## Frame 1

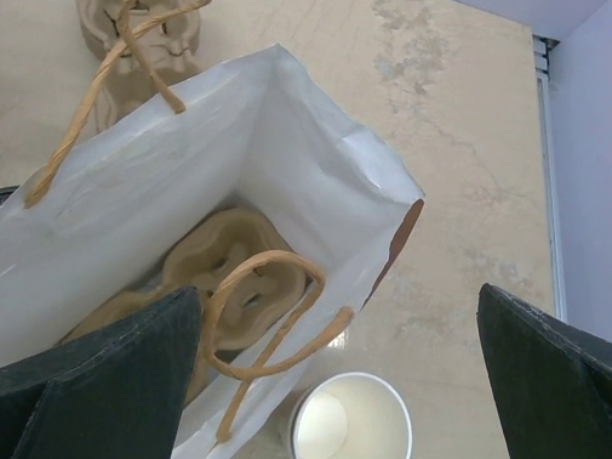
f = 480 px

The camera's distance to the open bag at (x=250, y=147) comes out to 348 mm.
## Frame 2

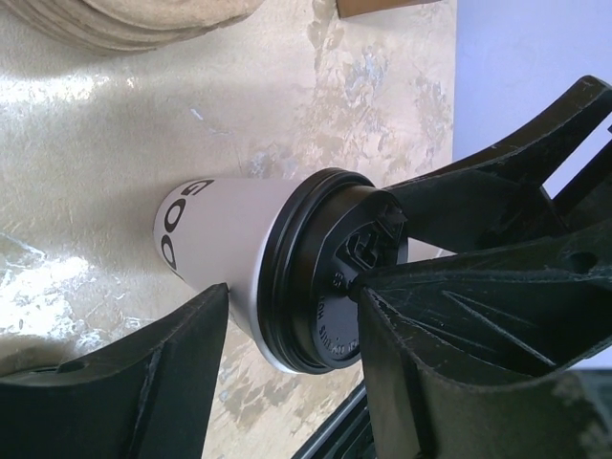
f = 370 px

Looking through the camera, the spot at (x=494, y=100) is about 546 mm away.
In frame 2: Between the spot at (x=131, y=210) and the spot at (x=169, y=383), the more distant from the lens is the spot at (x=131, y=210).
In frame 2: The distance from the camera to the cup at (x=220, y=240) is 156 mm.
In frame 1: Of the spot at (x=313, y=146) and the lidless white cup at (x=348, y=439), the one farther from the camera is the lidless white cup at (x=348, y=439).
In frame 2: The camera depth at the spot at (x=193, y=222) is 176 mm.
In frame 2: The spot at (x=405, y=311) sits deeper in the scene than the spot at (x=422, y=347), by 61 mm.
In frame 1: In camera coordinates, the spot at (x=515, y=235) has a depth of 568 mm.
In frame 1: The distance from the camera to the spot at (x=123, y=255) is 330 mm.
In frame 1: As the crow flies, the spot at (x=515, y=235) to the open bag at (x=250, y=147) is 376 mm.
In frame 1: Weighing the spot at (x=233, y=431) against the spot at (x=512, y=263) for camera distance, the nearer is the spot at (x=233, y=431).
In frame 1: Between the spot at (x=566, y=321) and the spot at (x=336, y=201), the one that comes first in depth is the spot at (x=336, y=201).
